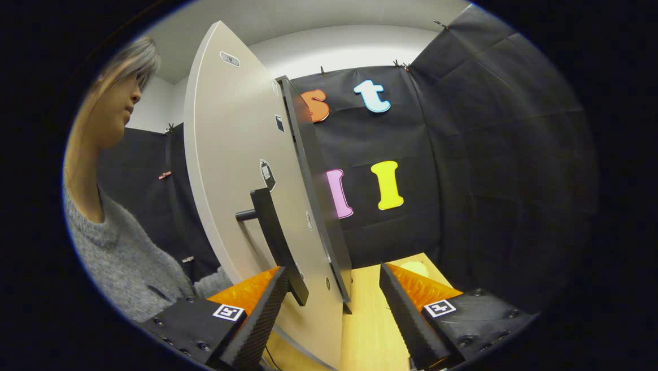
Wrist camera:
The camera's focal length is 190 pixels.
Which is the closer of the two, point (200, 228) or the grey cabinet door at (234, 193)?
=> It's the grey cabinet door at (234, 193).
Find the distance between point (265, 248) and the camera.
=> 17.9 cm or so.
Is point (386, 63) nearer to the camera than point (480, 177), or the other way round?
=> I'd say point (480, 177).
